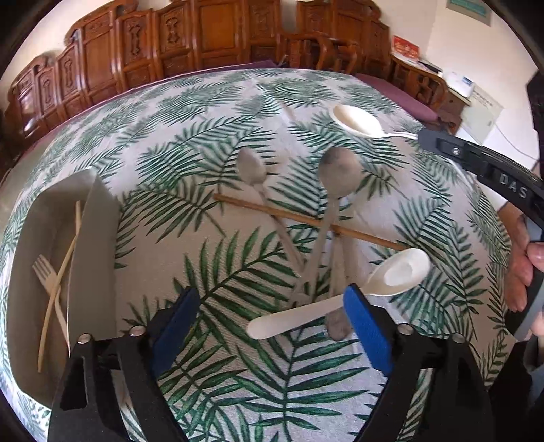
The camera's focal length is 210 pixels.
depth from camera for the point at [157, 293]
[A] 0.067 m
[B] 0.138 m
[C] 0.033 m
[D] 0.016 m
B

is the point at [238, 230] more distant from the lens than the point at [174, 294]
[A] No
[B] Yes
B

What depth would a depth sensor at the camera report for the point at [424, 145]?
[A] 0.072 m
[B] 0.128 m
B

